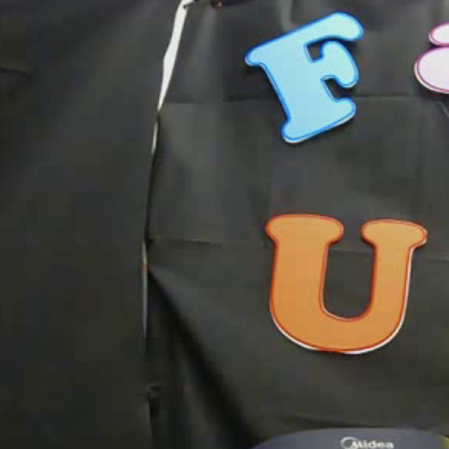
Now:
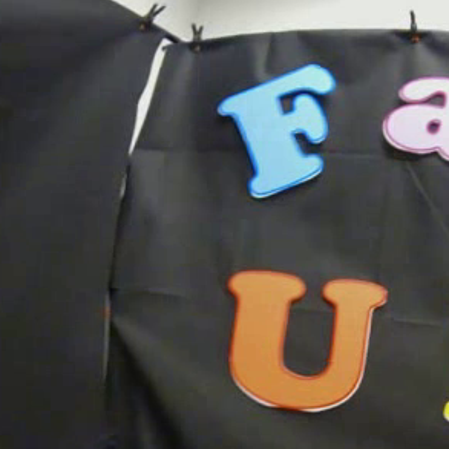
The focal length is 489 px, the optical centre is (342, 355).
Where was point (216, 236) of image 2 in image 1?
[251, 183]
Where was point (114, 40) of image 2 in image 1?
[134, 1]
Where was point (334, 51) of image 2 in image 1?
[359, 0]
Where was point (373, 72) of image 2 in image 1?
[400, 19]
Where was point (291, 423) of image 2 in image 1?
[334, 366]
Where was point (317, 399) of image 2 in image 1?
[359, 340]
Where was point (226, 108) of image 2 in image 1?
[253, 58]
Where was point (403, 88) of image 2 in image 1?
[433, 32]
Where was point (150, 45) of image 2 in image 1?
[171, 4]
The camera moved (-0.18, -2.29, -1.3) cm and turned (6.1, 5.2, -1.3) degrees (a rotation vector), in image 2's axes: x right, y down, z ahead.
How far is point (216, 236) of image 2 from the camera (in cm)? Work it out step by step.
In image 1: (251, 183)
Lens distortion: too large to triangulate
Estimated depth ≈ 93.1 cm
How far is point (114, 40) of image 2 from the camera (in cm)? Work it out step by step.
In image 1: (134, 1)
Lens distortion: too large to triangulate
Estimated depth ≈ 75.6 cm
